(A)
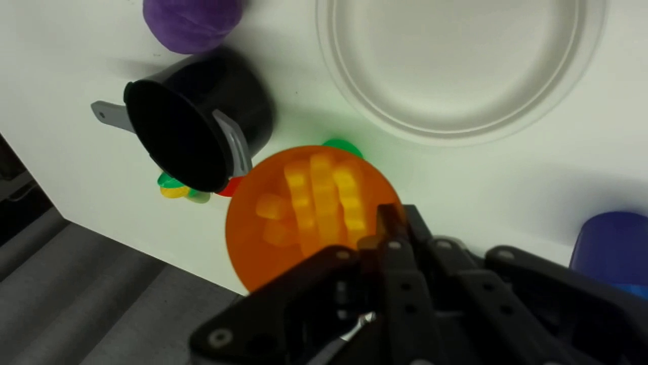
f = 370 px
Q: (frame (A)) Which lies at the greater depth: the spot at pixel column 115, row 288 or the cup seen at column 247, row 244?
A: spot at pixel column 115, row 288
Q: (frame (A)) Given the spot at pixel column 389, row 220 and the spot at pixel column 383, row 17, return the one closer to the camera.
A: spot at pixel column 389, row 220
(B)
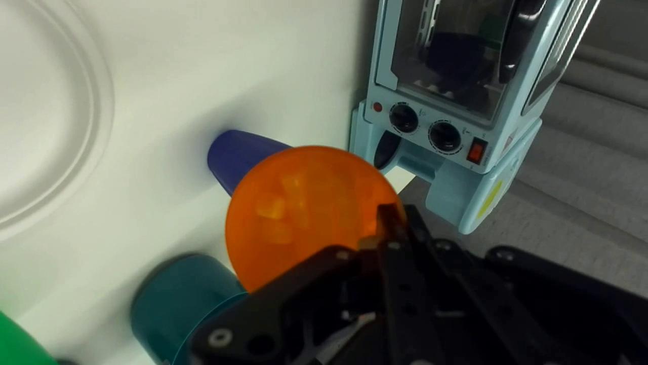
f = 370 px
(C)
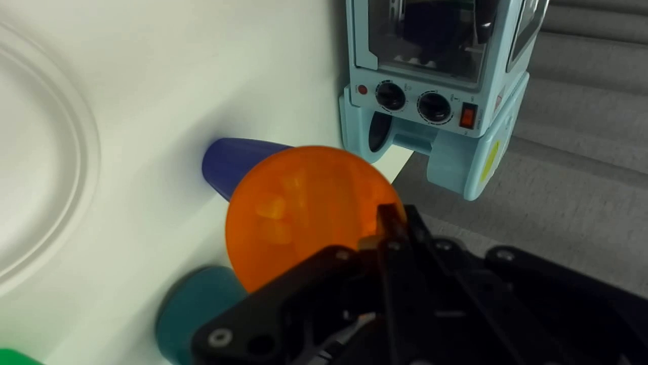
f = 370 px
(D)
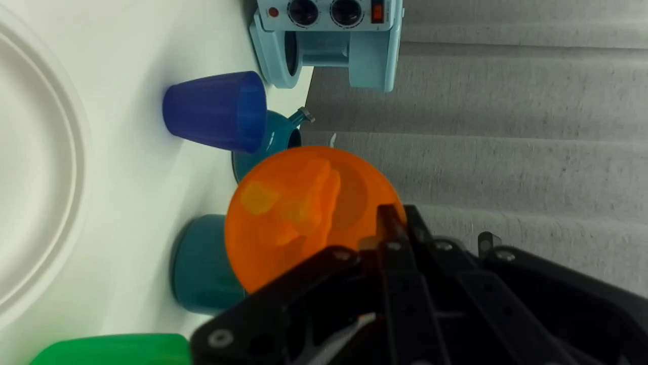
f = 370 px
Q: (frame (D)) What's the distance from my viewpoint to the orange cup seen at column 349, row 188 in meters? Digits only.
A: 0.180
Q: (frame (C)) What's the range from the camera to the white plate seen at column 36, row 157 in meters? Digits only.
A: 0.236
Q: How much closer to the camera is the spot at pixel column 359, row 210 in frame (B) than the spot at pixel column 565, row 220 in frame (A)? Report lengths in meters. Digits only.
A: 0.146
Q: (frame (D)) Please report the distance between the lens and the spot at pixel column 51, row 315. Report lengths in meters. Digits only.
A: 0.245
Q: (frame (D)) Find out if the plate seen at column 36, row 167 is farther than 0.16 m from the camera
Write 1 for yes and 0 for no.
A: 1
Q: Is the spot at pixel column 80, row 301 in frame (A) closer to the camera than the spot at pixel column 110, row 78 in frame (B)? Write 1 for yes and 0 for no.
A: 0
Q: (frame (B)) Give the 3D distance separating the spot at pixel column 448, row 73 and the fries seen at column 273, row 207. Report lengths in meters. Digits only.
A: 0.351
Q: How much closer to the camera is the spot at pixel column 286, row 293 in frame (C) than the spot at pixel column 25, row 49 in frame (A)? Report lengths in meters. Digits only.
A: 0.389
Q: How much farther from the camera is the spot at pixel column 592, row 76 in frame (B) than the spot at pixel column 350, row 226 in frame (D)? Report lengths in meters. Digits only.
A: 1.329
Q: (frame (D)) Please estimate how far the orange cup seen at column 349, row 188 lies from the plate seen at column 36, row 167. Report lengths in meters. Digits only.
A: 0.190
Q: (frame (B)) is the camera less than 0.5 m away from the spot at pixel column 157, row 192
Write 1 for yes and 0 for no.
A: 1
